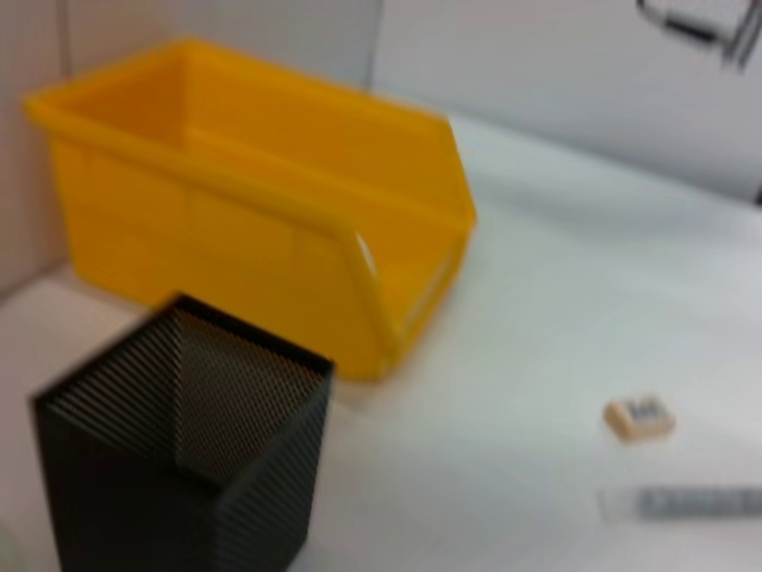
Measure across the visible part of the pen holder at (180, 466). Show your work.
Real span ≈ 9.5 cm
Edge pixels: (37, 434), (323, 434)
Apparent span = 323 - 37 = 286 px
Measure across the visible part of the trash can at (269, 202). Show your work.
Real span ≈ 24.9 cm
Edge pixels: (26, 111), (457, 272)
Apparent span = √((457 - 26)² + (272 - 111)²) = 460 px
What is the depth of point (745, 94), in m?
0.645
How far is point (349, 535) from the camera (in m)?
0.328
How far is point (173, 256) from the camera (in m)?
0.390
